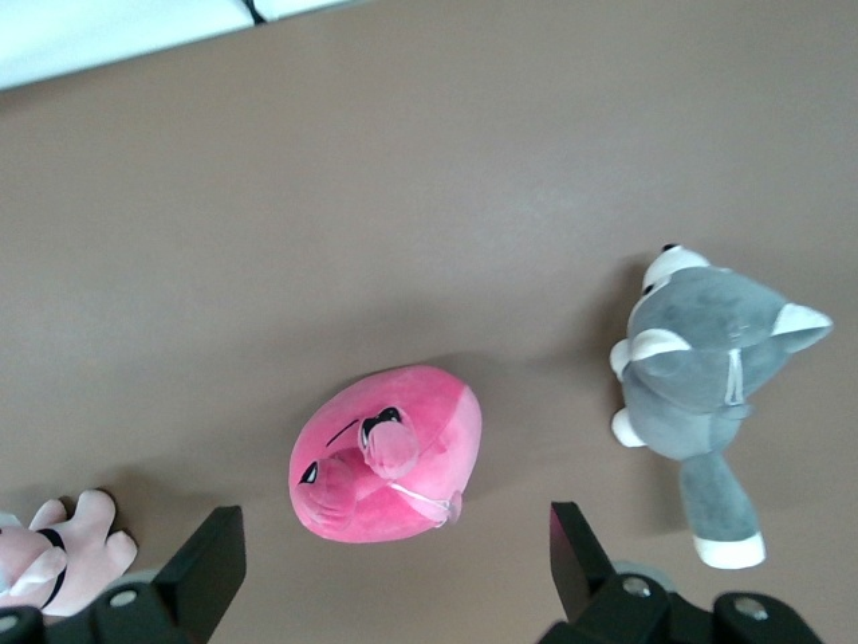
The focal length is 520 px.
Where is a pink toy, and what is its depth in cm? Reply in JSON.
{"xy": [390, 448], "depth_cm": 35.8}
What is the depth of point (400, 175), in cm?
51.8
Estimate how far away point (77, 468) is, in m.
0.572
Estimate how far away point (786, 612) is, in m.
0.095
